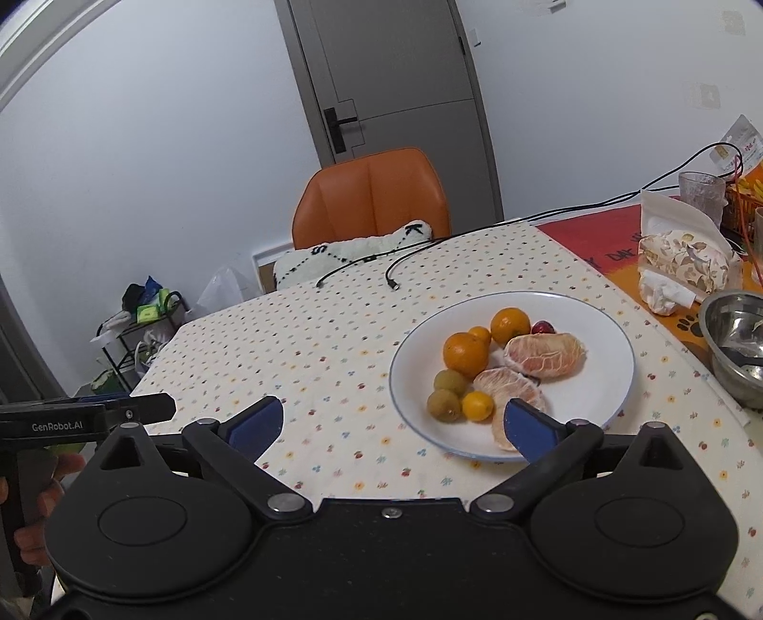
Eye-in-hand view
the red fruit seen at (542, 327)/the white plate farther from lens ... the red fruit
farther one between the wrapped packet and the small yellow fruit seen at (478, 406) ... the wrapped packet
